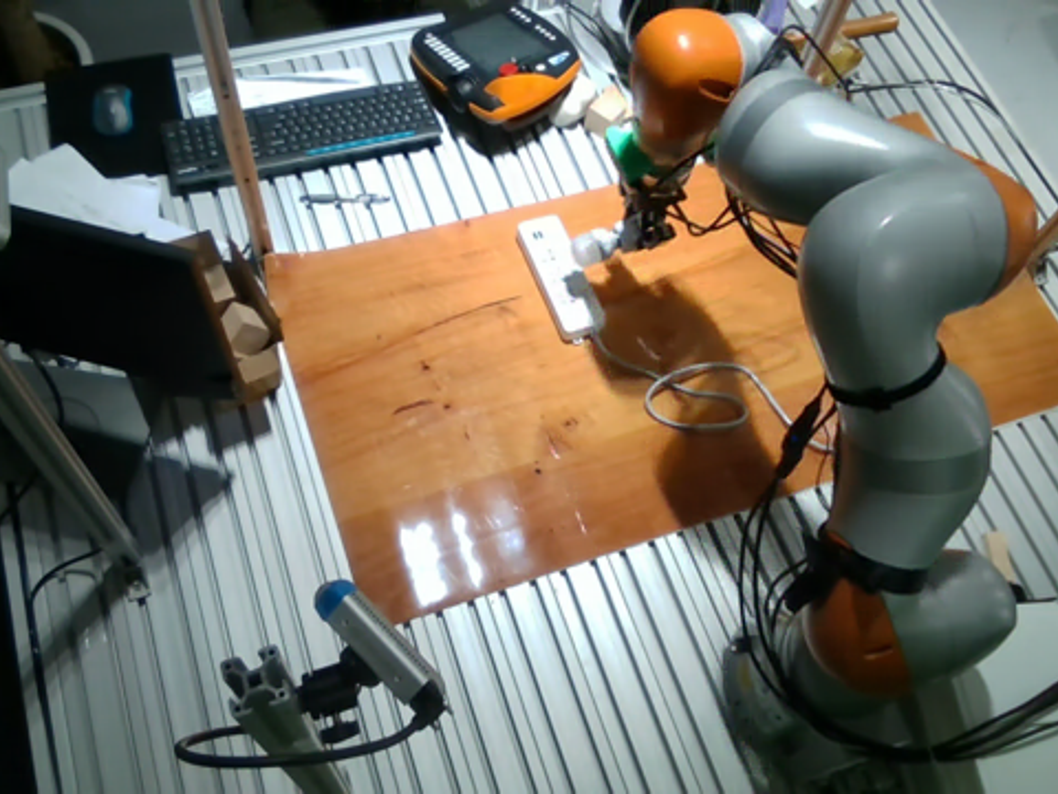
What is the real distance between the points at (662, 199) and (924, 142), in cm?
47.0
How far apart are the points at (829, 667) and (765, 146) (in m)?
0.508
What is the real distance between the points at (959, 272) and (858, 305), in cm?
8.8
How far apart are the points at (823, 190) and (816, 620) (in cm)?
41.6
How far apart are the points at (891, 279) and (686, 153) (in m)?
0.467
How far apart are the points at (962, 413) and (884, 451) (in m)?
0.073
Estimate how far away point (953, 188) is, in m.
0.839
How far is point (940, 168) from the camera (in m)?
0.861
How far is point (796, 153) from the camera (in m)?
0.952
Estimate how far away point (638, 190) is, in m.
1.352
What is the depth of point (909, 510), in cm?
91.6
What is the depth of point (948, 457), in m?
0.895
